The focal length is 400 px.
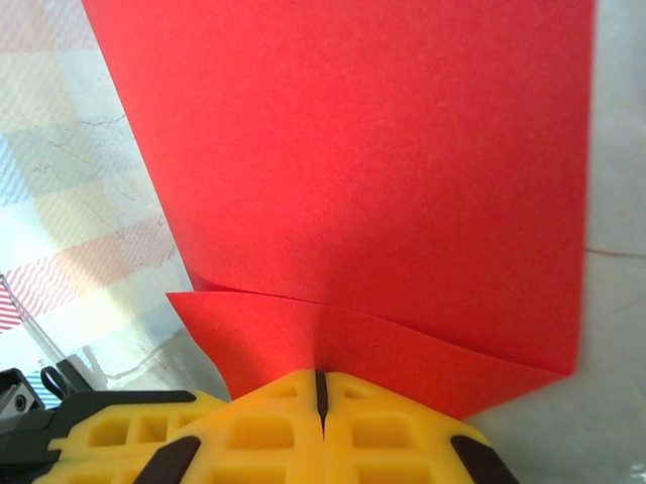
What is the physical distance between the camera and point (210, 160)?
0.079 metres

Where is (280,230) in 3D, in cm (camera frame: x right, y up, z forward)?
(-0.7, 0.2, 7.6)

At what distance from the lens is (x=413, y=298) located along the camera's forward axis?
0.063 m

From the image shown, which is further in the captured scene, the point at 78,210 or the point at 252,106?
the point at 78,210

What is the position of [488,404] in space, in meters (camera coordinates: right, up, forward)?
(0.027, -0.026, 0.064)

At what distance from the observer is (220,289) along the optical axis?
101 millimetres

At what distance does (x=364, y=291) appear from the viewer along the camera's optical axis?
0.228 ft

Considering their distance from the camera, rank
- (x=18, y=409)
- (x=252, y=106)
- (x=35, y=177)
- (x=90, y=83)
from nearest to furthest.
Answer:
(x=252, y=106) < (x=90, y=83) < (x=18, y=409) < (x=35, y=177)

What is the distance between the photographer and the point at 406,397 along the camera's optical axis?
7.5 centimetres

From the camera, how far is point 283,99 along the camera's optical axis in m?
0.062

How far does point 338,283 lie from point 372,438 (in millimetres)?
28

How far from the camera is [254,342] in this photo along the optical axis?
0.328 ft

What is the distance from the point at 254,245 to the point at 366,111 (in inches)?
1.54

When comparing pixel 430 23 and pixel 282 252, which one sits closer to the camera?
pixel 430 23

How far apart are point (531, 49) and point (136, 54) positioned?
0.073 metres

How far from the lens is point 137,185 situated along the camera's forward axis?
12.0 cm

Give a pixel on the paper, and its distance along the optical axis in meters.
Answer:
[363,151], 0.057 meters

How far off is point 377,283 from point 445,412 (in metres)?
0.027
